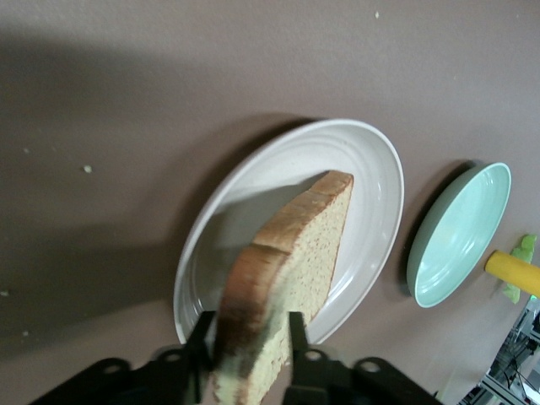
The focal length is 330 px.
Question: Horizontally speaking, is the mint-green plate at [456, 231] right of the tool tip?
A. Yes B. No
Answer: A. Yes

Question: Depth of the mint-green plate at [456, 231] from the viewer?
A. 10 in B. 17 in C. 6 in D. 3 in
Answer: B. 17 in

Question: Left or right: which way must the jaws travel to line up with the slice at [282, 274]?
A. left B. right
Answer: B. right

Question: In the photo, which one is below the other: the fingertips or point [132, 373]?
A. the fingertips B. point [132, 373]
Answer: B. point [132, 373]

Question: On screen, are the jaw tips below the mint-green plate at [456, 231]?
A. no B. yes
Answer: B. yes

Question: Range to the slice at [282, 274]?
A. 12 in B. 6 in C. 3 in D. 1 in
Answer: B. 6 in

